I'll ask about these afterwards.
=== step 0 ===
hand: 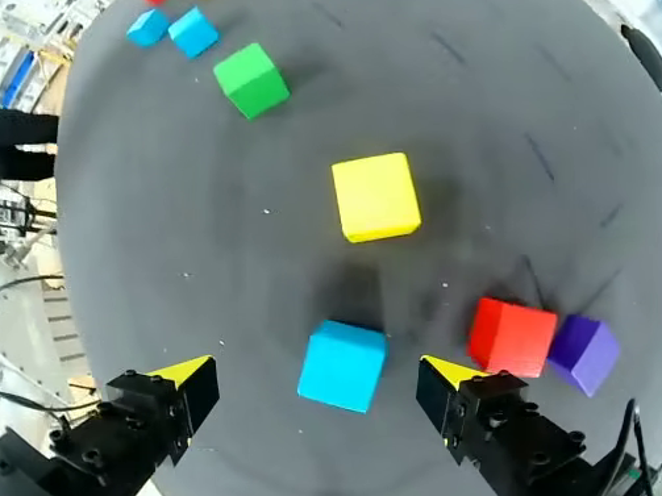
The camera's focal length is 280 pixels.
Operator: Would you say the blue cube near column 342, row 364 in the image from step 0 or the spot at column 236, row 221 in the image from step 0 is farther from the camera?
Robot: The farther one is the spot at column 236, row 221 in the image from step 0.
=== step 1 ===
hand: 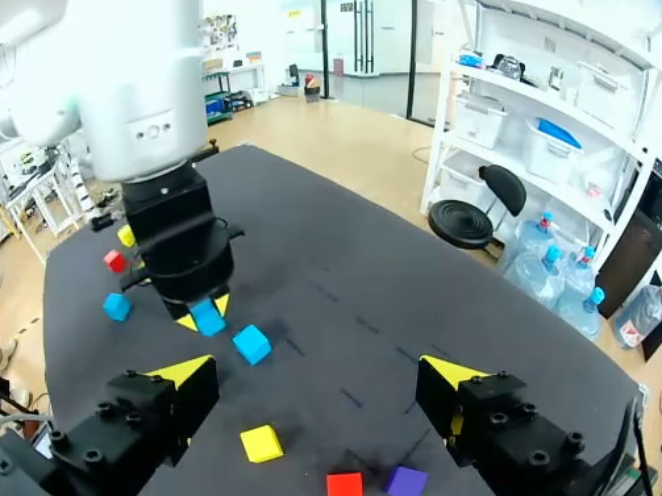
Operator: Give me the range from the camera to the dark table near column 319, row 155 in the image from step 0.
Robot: It's about 5.6 inches away.
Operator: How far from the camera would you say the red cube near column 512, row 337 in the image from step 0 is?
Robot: Approximately 3.6 inches.
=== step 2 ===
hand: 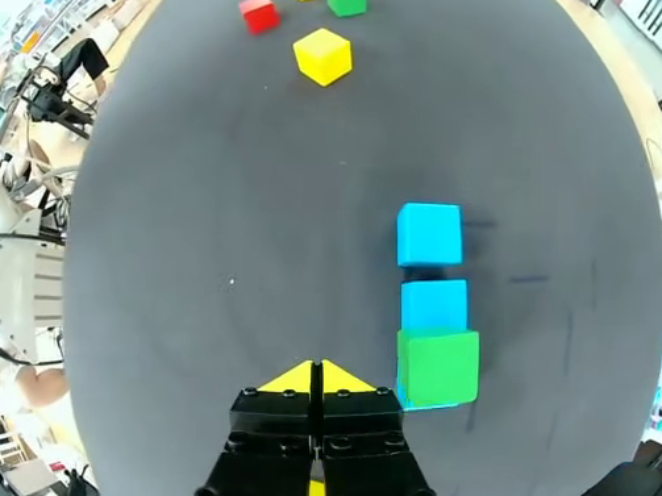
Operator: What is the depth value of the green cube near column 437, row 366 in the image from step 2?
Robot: Its depth is about 3.7 inches.
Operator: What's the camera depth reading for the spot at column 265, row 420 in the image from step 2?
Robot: Looks like 2.6 inches.
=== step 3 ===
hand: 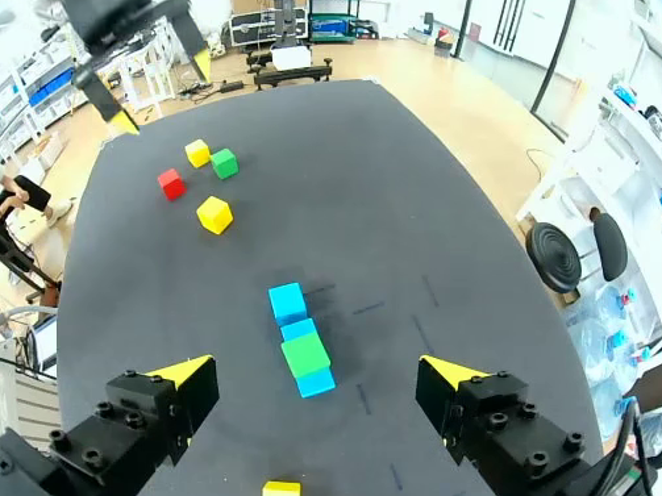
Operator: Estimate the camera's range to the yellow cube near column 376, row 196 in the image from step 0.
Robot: It's about 4.1 inches away.
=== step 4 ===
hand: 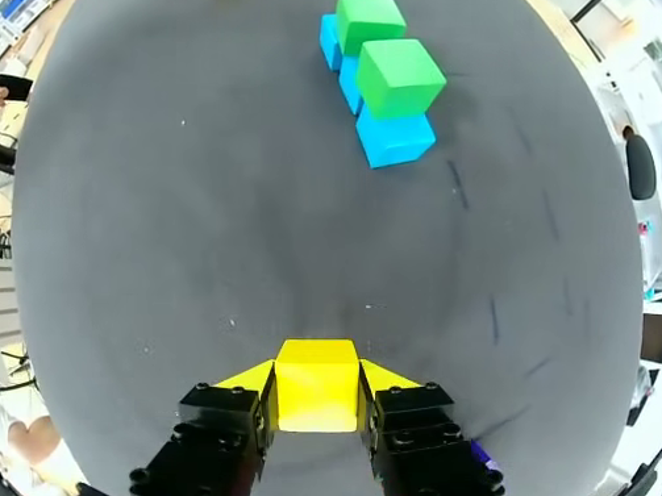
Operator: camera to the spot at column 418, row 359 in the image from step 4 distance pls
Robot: It's roughly 5.9 inches from the lens.
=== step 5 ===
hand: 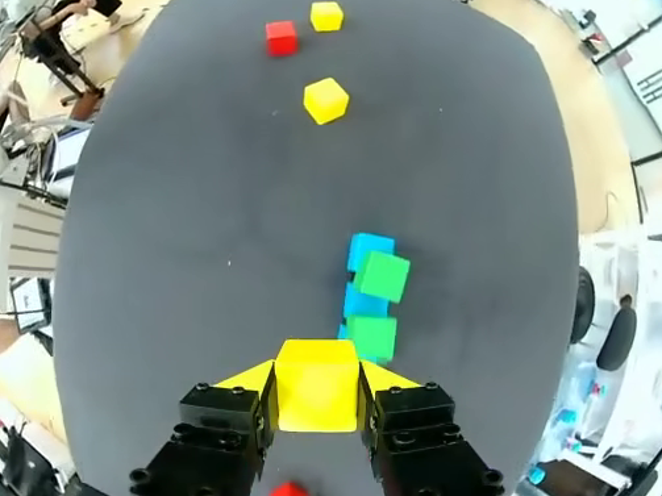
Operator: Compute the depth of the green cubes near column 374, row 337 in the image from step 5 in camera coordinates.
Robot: About 7.1 inches.
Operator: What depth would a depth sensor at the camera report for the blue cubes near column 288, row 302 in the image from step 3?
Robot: It's 10.0 inches away.
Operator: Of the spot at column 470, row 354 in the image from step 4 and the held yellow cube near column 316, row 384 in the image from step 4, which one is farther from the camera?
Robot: The spot at column 470, row 354 in the image from step 4, by depth.
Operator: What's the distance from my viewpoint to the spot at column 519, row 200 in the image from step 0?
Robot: It's about 4.8 inches away.
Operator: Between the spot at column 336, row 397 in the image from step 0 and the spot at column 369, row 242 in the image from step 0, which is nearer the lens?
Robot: The spot at column 336, row 397 in the image from step 0 is closer.
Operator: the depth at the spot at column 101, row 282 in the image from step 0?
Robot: It's 6.6 inches away.
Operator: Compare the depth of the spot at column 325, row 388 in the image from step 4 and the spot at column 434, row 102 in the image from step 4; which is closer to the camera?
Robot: The spot at column 325, row 388 in the image from step 4, I think.
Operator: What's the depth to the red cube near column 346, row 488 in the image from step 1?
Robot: I'd say 6.8 inches.
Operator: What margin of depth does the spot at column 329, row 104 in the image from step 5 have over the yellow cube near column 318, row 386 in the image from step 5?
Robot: Roughly 5.5 inches farther from the camera.
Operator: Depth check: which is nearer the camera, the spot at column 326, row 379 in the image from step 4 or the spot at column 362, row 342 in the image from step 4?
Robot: The spot at column 326, row 379 in the image from step 4 is closer to the camera.
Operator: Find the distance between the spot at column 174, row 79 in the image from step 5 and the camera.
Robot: I'd estimate 9.5 inches.
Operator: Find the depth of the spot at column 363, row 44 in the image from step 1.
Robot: Somewhere near 113.7 inches.
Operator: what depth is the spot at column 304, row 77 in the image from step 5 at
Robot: Depth: 10.2 inches.
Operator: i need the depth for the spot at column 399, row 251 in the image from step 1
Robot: Approximately 17.0 inches.
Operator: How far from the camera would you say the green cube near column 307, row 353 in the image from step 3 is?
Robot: It's about 7.9 inches away.
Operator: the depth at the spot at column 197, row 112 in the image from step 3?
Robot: About 19.7 inches from the camera.
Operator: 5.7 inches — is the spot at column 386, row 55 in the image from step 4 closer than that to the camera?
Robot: yes
